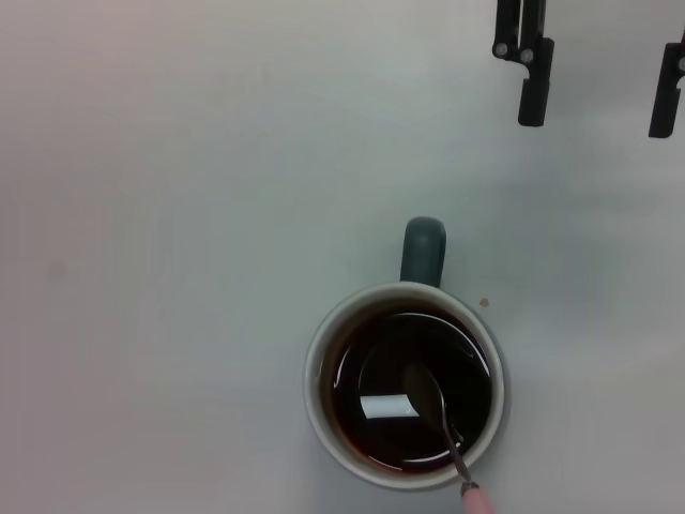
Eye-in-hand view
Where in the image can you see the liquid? 383,362
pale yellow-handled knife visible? nope
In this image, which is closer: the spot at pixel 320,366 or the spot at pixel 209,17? the spot at pixel 320,366
